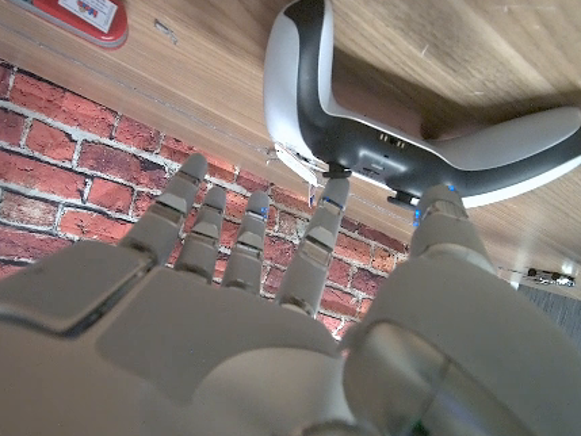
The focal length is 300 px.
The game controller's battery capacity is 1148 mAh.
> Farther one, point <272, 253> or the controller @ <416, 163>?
Point <272, 253>.
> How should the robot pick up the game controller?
Grip it firmly but gently by one of its handles, without pressing the buttons or sticks.
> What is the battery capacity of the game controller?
1148 mAh
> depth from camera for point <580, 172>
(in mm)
~204mm.
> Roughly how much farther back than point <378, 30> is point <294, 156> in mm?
~215mm.
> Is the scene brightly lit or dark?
Brightly lit
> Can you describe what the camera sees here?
A grey robotic hand reaches toward a white and black game controller on a wood-grain surface. Beside the surface is an area with a red brick pattern, and part of a red object with a white label shows in the top left corner.
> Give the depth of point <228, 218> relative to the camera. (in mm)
~723mm.
